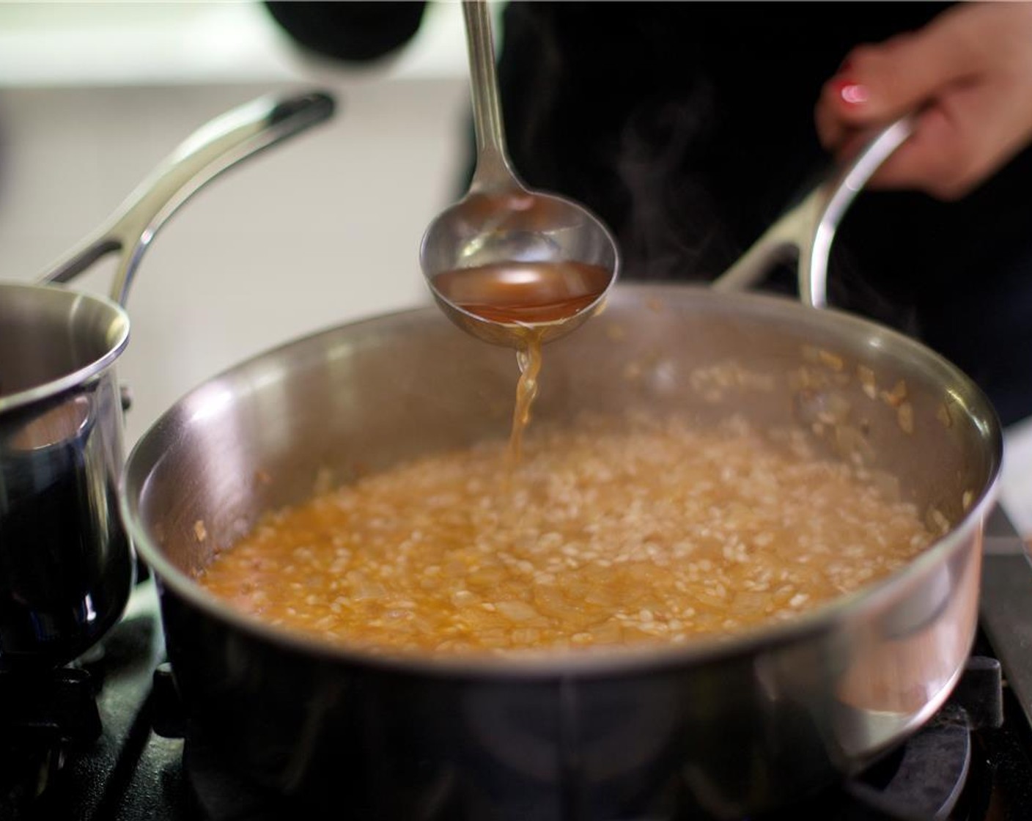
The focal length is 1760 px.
The pan rim at column 577, row 661 is how far from the camera? Round it.
Close to 51 cm.

What is the Euclidean distance between the pan rim at column 577, row 661 and the pan handle at column 188, row 179? Round it.
Somewhere around 31 cm.

Tell me: the pan handle at column 188, row 179 or pixel column 416, row 696, which is nearer the camera?
Pretty sure it's pixel column 416, row 696.

